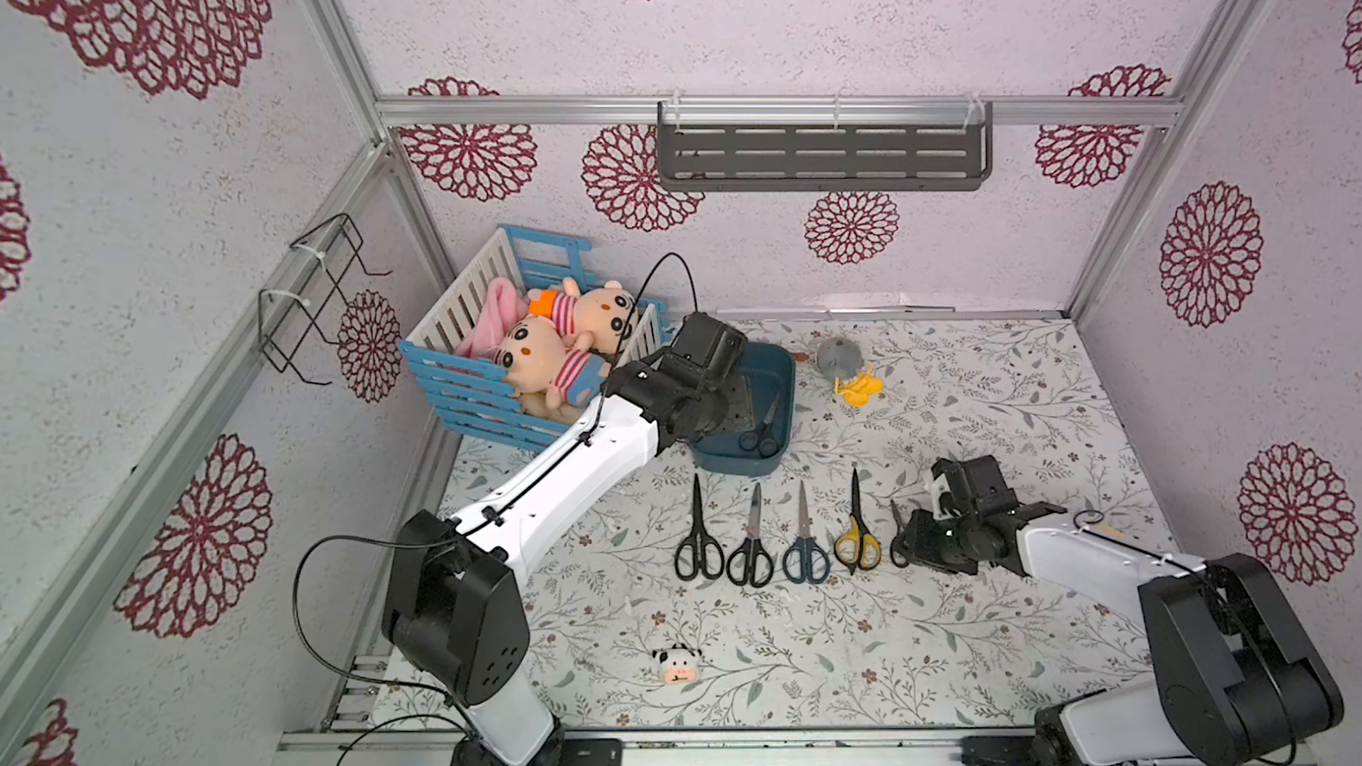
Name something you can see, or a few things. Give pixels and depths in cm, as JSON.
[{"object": "blue handled scissors", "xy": [807, 558], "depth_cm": 92.7}, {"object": "all black scissors", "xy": [699, 553], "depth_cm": 93.0}, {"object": "black handled steel scissors", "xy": [751, 561], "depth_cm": 92.5}, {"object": "yellow black scissors", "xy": [856, 547], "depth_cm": 93.6}, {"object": "small black handled scissors", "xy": [767, 446], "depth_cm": 104.8}, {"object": "pink plush toy", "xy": [507, 308], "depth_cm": 105.9}]
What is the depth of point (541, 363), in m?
0.970
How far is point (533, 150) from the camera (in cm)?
102.1
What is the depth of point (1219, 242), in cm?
91.6
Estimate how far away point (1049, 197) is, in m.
1.113
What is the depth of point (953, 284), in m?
1.258
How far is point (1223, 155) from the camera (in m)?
0.903
